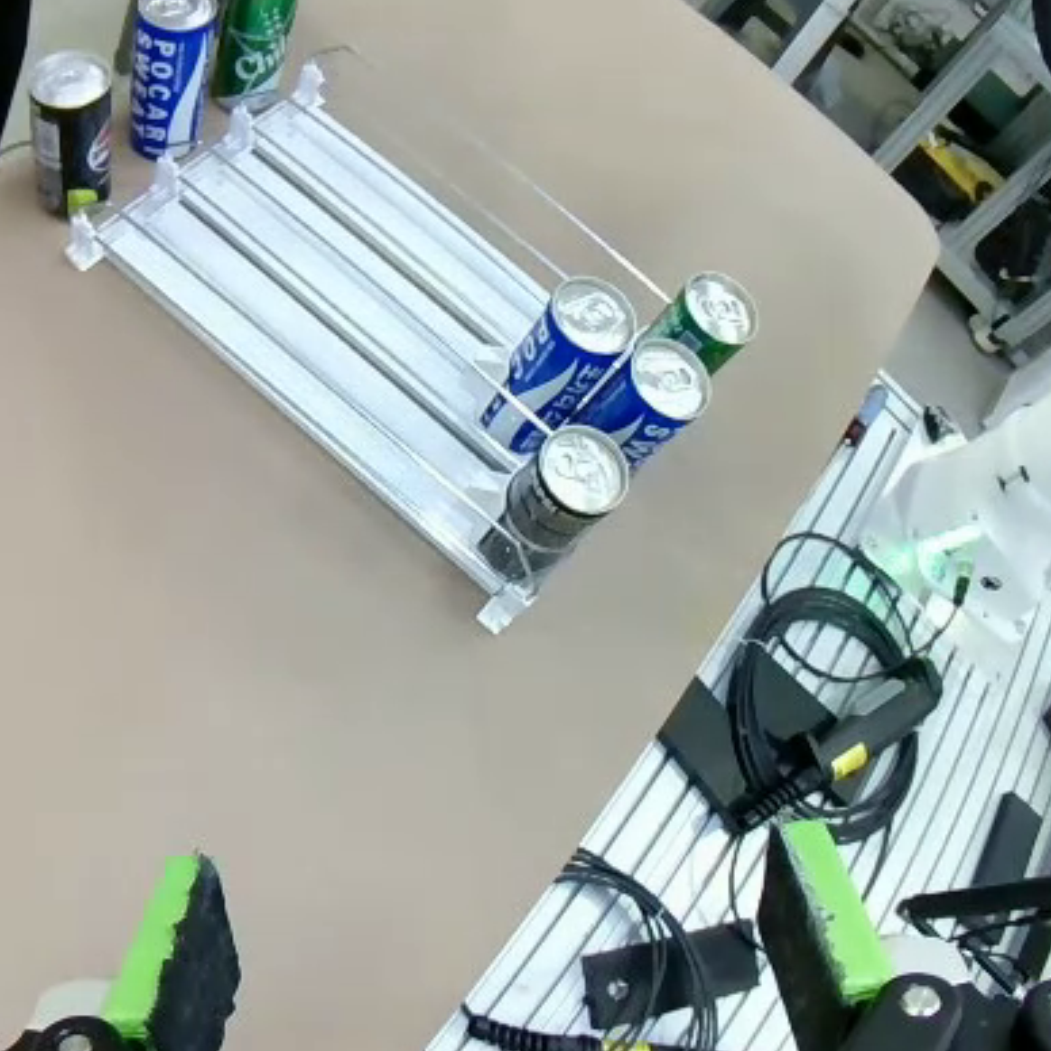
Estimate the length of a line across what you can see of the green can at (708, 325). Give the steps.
Physical size ≈ 4.9 cm
Edges: (676, 298), (738, 351)
Apparent size = √((738 - 676)² + (351 - 298)²) = 82 px
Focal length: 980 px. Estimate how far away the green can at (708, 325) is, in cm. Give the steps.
Depth = focal length · physical size / apparent size = 980 · 4.9 / 82 = 58.6 cm
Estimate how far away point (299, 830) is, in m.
0.539
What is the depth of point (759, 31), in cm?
228.7
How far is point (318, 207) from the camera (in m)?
0.674
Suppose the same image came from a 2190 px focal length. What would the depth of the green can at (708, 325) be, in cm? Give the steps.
Depth = focal length · physical size / apparent size = 2190 · 4.9 / 82 = 130.9 cm
